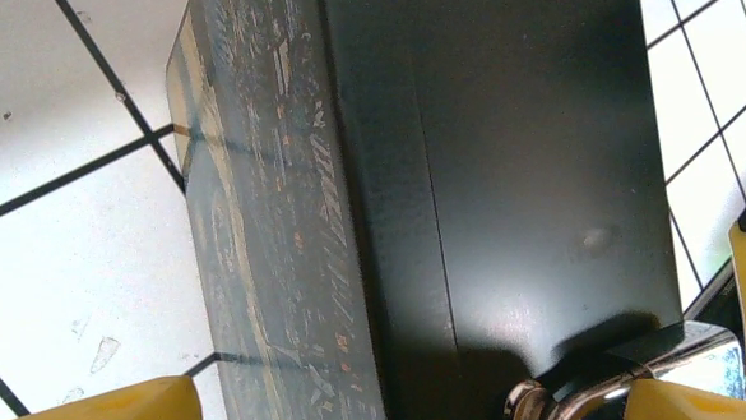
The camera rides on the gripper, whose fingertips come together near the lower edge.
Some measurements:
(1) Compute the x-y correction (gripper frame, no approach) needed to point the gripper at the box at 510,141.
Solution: It's 1.8 centimetres right and 4.4 centimetres up.
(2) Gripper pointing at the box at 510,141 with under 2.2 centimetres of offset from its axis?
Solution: Nope
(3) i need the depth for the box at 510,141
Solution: Depth: 9.4 centimetres.
